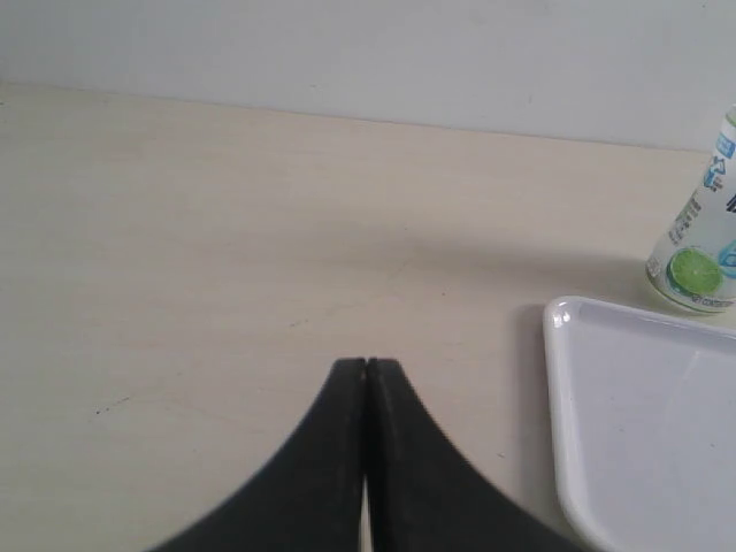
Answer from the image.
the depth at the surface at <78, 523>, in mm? 260 mm
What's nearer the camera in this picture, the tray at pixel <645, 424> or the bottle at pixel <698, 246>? the tray
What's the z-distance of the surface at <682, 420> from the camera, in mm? 342 mm
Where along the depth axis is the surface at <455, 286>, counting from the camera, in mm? 425 mm
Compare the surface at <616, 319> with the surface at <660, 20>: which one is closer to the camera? the surface at <616, 319>
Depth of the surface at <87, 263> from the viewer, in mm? 403 mm
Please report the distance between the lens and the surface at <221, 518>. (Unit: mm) 63 mm
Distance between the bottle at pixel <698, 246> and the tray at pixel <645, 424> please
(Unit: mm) 146 mm
